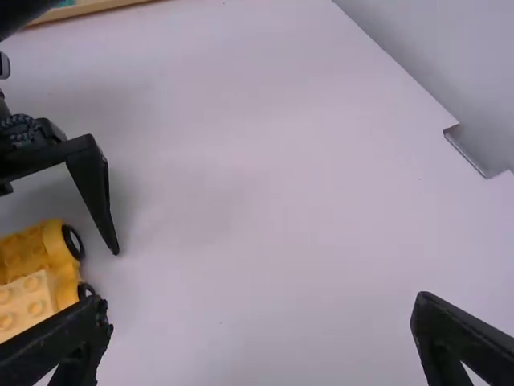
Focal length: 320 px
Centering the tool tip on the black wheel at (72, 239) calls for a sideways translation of 13.8 cm to the left.
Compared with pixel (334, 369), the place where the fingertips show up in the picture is higher.
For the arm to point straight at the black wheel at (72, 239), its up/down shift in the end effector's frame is 5.6 cm down.
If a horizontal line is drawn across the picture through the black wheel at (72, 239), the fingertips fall below it.
